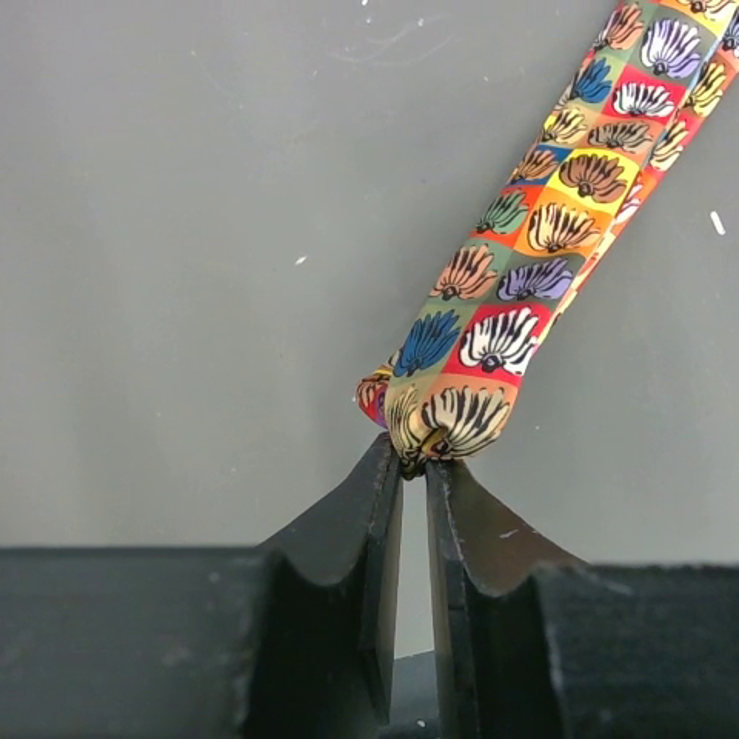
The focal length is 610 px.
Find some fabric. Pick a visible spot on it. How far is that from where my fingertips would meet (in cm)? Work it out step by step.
Where the fingertips would meet: pixel (402, 449), depth ≈ 14.9 cm
Fabric: pixel (664, 60), depth ≈ 17.3 cm
Forward = object depth - fingertip depth = 17.3 - 14.9 = 2.4 cm
Right of the fingertips ≈ 7.7 cm
Down from the fingertips ≈ -11.0 cm
Total distance = sqrt(forward^2 + right^2 + down^2) = sqrt(2.4^2 + 7.7^2 + (-11.0)^2) = 13.6 cm
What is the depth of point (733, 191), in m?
0.202
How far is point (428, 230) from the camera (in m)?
0.211
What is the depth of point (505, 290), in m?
0.150
